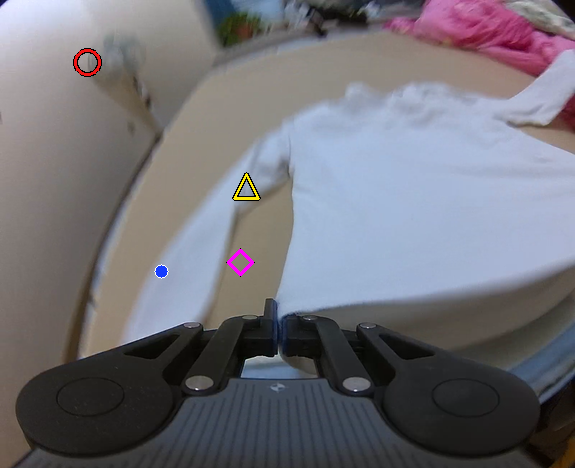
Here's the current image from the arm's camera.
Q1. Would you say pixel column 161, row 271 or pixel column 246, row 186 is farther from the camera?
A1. pixel column 246, row 186

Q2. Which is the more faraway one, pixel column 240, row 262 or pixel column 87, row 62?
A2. pixel column 87, row 62

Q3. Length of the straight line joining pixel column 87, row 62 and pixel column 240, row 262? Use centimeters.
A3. 200.9

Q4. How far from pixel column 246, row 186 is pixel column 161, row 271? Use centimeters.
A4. 17.9

